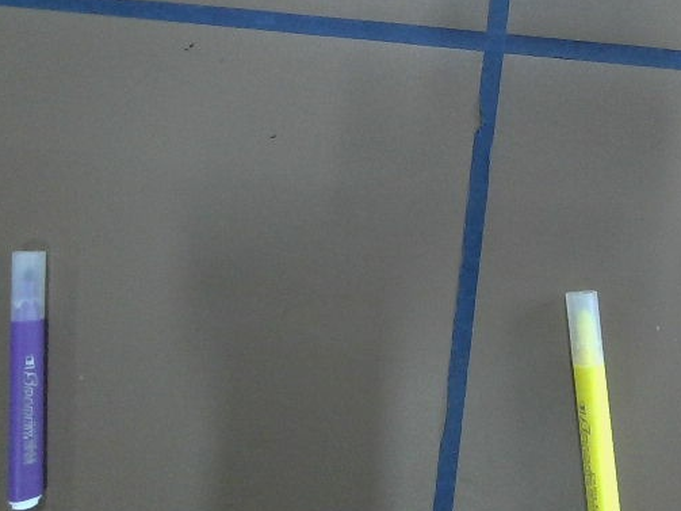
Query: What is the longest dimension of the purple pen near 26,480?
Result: approx. 13.3 centimeters
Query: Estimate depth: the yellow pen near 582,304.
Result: approx. 31.8 centimeters
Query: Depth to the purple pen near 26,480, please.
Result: approx. 32.2 centimeters
